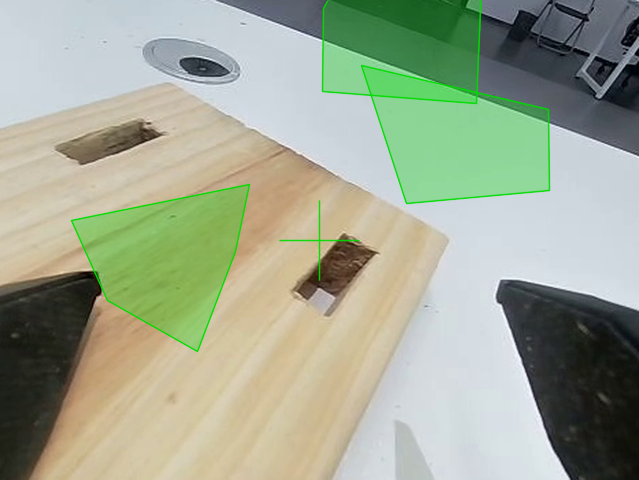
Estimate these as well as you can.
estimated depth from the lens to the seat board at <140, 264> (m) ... 0.115
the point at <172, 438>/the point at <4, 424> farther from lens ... point at <172, 438>
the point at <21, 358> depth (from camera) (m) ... 0.069
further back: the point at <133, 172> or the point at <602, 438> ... point at <133, 172>
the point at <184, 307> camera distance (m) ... 0.108
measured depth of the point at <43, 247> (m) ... 0.109
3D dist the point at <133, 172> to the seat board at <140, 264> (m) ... 0.043
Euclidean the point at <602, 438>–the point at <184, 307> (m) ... 0.092
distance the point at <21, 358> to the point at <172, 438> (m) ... 0.034
